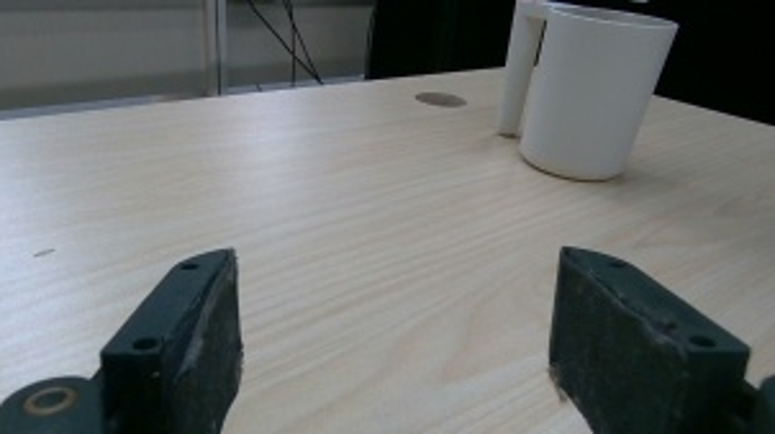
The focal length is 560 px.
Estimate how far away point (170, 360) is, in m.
0.070
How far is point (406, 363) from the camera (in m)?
0.196
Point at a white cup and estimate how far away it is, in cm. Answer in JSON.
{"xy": [583, 98], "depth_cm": 33.3}
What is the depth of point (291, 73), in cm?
173.0
